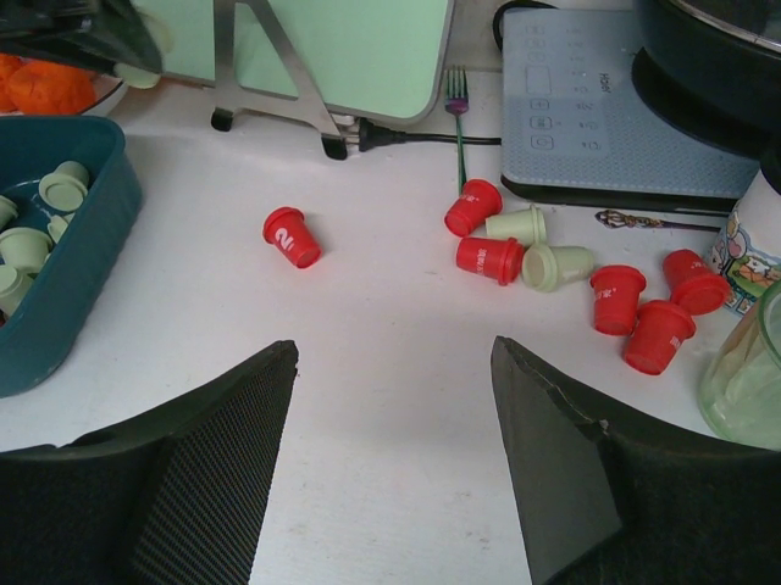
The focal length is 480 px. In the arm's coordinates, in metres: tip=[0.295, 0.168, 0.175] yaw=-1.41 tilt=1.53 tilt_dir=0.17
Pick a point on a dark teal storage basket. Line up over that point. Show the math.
Dark teal storage basket: at (39, 335)
Where the gripper would land: (405, 498)
Offset right in the picture ≈ -0.233 m
Offset up in the picture ≈ 0.088 m
Picture right, in the arm's axes = (cos(yaw), sin(yaw)) = (cos(-1.41), sin(-1.41)) = (0.160, -0.987)
Picture up, in the arm's axes = (-sin(yaw), cos(yaw)) = (0.987, 0.160)
Move = offset right · picture right + offset up · picture up = -0.233 · (0.160, -0.987) + 0.088 · (0.987, 0.160) = (0.050, 0.244) m
New position = tip + move = (0.295, 0.168) + (0.050, 0.244) = (0.345, 0.412) m
Length of the move = √(0.050² + 0.244²) = 0.249 m
Already lined up (within 0.02 m)? 0.249 ≥ 0.02, so no
